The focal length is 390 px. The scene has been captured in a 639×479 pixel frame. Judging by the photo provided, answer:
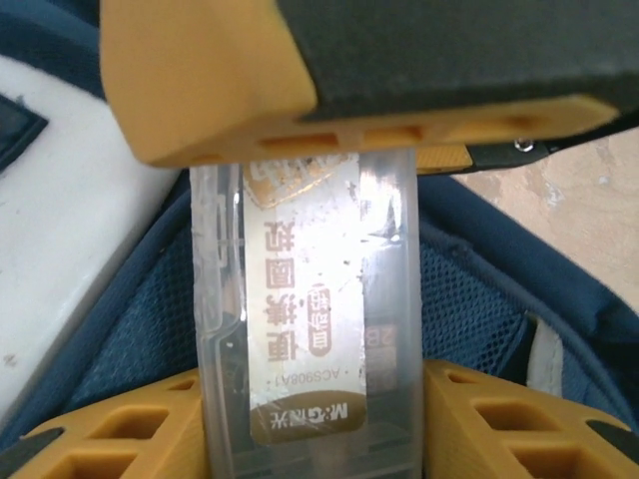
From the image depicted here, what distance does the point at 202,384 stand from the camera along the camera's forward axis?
7.0 centimetres

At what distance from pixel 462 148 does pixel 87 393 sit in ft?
0.34

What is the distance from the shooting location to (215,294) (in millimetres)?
69

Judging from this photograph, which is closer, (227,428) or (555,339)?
(227,428)

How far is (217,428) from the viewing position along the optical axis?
0.226 ft

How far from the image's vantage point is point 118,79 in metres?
0.05

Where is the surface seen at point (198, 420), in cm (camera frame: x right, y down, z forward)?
(-2.2, 3.4, 7.2)

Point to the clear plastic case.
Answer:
(310,329)

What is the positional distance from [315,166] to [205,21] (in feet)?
0.13

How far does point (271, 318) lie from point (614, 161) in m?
0.29

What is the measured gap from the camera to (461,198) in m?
0.13

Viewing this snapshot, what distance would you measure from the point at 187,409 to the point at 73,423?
1.9cm

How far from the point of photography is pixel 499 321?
0.11 meters

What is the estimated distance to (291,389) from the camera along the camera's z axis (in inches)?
2.75

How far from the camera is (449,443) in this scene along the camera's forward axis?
70mm

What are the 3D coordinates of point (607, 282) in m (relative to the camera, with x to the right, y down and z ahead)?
(0.161, 0.025, 0.212)

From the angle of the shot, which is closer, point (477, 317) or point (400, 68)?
point (400, 68)

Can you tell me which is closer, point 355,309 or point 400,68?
point 400,68
